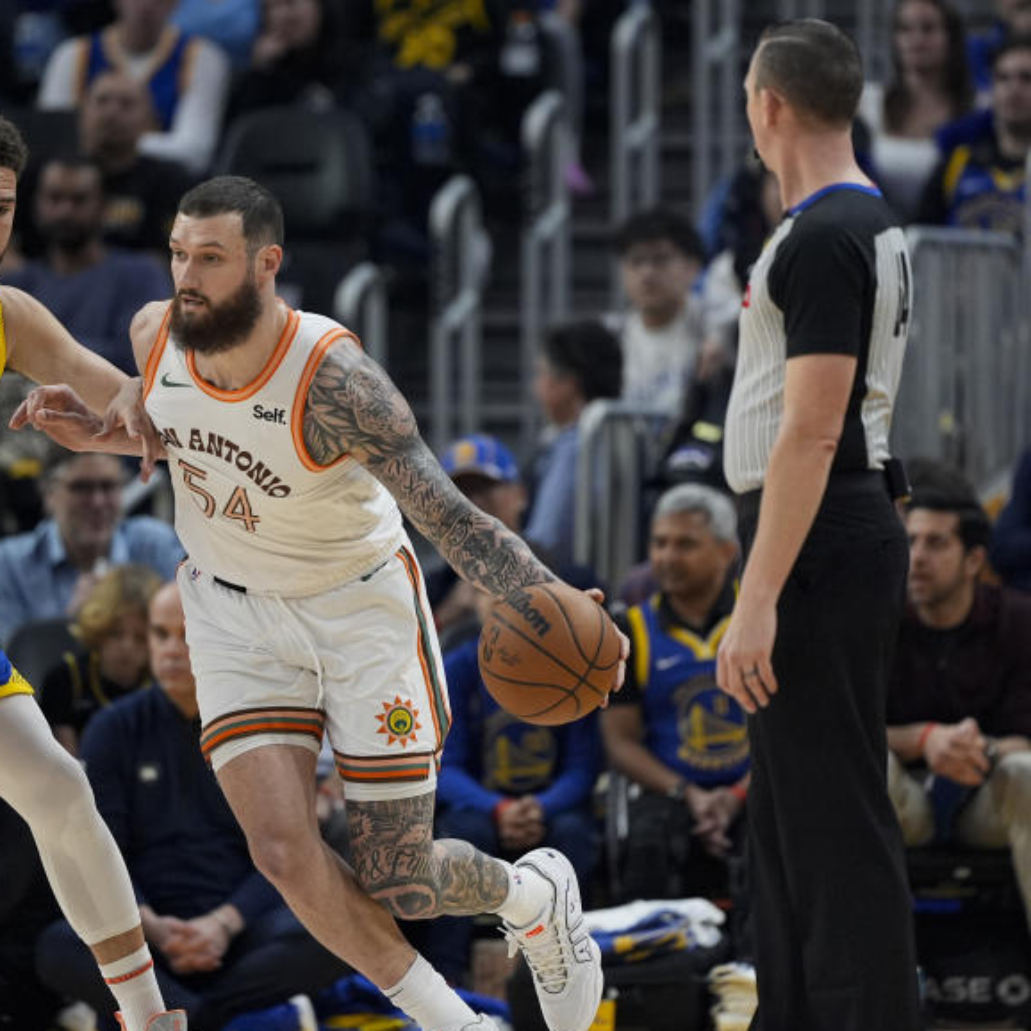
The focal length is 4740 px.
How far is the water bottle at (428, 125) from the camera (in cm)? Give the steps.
Edges: (430, 91), (430, 167)
True size ~ 39.6 cm
Apparent size = 167 - 91 = 76 px
Depth = focal length * true size / apparent size = 4740 * 39.6 / 76 = 2469.8 cm
